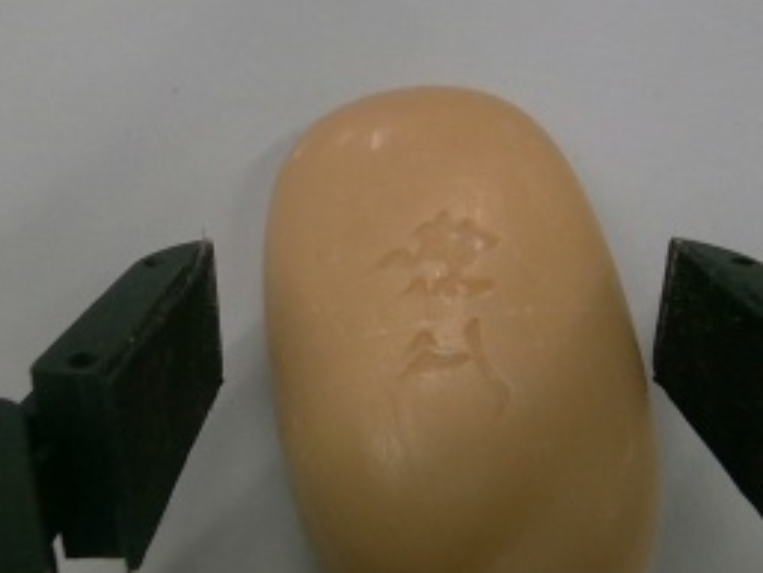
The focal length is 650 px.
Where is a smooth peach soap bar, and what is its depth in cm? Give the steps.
Location: (461, 345)
Opposite edges: (274, 374), (631, 329)
Span in pixels = √((631 - 274)² + (374 - 329)²) = 360 px
True span ≈ 5.6 cm
Distance = focal length · true span / span in pixels = 650 · 5.6 / 360 = 10.1 cm
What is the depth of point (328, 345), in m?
0.099
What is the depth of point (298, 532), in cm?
10.9
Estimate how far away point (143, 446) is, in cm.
7.1
